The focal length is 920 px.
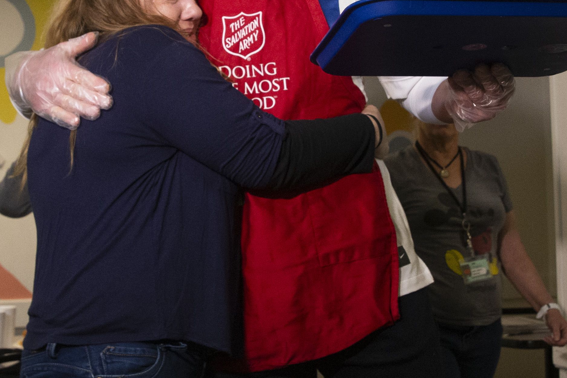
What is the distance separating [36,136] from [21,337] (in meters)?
3.77

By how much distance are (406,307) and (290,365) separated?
0.22 m

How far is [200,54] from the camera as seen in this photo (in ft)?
4.37

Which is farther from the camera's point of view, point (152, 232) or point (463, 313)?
point (463, 313)

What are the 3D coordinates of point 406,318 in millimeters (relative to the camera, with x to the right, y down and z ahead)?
(199, 211, 1505)

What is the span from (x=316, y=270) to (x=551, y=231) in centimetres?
555

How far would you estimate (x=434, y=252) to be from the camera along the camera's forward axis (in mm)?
3127

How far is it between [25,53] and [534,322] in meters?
2.81

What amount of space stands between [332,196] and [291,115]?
16cm

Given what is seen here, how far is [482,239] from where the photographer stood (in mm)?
3253

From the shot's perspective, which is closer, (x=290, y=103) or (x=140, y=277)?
(x=140, y=277)

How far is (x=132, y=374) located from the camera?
1.23 meters

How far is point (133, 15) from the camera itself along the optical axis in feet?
4.71

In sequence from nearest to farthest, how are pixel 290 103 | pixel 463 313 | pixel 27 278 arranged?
1. pixel 290 103
2. pixel 463 313
3. pixel 27 278

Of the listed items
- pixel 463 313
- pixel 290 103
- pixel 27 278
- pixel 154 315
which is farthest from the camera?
pixel 27 278

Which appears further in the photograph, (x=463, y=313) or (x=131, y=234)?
(x=463, y=313)

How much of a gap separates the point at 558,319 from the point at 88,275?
7.59 ft

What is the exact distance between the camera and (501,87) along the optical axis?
1398mm

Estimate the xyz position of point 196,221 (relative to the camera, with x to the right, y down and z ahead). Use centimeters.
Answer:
(-13, 5, 133)

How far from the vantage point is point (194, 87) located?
128 centimetres

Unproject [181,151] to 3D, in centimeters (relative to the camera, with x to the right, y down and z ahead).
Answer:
(-15, -5, 134)

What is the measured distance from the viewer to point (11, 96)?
1.60 meters

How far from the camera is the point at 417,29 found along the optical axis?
46.5 inches
